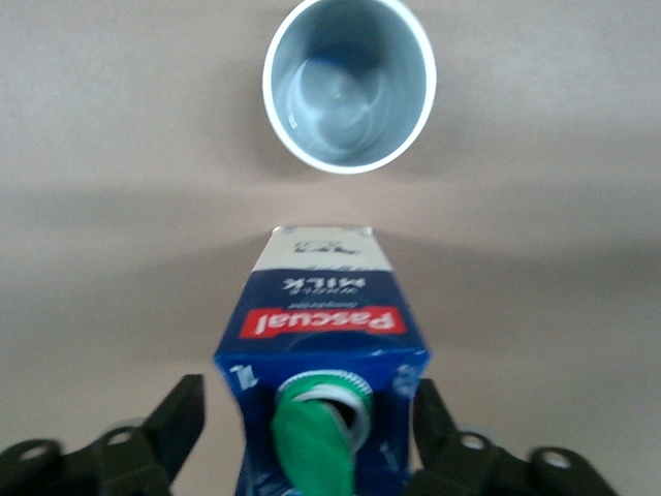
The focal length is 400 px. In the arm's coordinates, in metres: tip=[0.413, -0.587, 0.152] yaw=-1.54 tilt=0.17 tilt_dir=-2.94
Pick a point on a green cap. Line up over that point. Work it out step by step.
Green cap: pixel (315, 430)
Spot straight below the gripper: (308, 403)
Error right in the picture ≈ 0.004 m
Error up in the picture ≈ 0.022 m (measured parallel to the ground, though from here the point appears below the landing spot)
Picture right, in the arm's axes = (cos(yaw), sin(yaw)) = (cos(-1.54), sin(-1.54)) = (0.031, -1.000)
Picture up, in the arm's axes = (-sin(yaw), cos(yaw)) = (1.000, 0.031)
Move = error right × picture right + error up × picture up = 0.004 × (0.031, -1.000) + 0.022 × (1.000, 0.031) = (0.022, -0.003) m
Target = tip + move = (0.413, -0.587) + (0.022, -0.003) = (0.435, -0.590) m
Length of the move = √(0.022² + (-0.003)²) = 0.022 m
Lined up before the move (within 0.02 m)? 0.022 ≥ 0.02, so no
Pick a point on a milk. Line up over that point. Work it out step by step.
Milk: pixel (322, 341)
Spot straight below the gripper: (308, 403)
Error right in the picture ≈ 0.007 m
Error up in the picture ≈ 0.040 m
Picture right, in the arm's axes = (cos(yaw), sin(yaw)) = (cos(-1.54), sin(-1.54)) = (0.031, -1.000)
Picture up, in the arm's axes = (-sin(yaw), cos(yaw)) = (1.000, 0.031)
Move = error right × picture right + error up × picture up = 0.007 × (0.031, -1.000) + 0.040 × (1.000, 0.031) = (0.040, -0.006) m
Target = tip + move = (0.413, -0.587) + (0.040, -0.006) = (0.453, -0.593) m
Length of the move = √(0.040² + (-0.006)²) = 0.040 m
Lined up before the move (within 0.02 m)? 0.040 ≥ 0.02, so no
